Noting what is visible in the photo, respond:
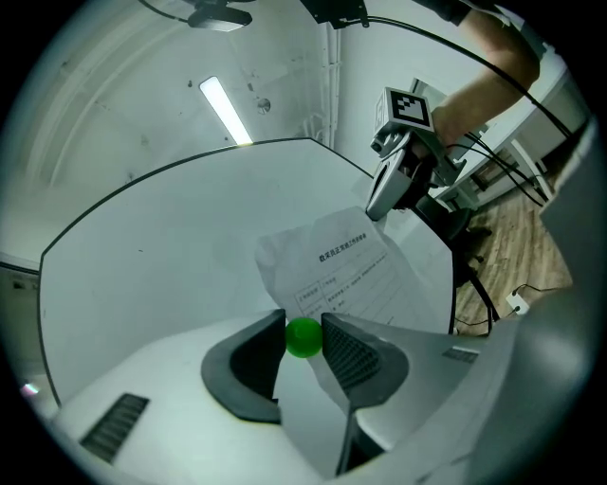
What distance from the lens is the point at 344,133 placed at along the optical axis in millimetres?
2484

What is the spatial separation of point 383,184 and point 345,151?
3395 millimetres

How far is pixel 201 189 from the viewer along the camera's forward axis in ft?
0.888

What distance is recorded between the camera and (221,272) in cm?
19.5

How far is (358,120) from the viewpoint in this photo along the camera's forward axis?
6.855 ft

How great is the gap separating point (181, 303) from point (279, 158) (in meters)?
0.457

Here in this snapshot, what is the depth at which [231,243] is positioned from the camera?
0.226 m

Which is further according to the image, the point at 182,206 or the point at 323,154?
the point at 323,154

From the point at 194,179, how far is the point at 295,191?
0.827 feet

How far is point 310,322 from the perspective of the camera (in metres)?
0.103

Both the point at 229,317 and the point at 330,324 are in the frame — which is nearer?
the point at 330,324

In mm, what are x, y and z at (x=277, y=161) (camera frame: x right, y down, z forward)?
(-81, -251, 411)

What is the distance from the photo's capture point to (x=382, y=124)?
15.6 centimetres

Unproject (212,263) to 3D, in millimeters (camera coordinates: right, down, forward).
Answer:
(-139, 35, 198)

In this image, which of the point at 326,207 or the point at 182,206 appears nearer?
the point at 182,206

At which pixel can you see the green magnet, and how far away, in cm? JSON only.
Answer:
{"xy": [304, 338], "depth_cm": 9.9}

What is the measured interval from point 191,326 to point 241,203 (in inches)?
9.30

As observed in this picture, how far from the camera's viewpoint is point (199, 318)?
0.503 feet
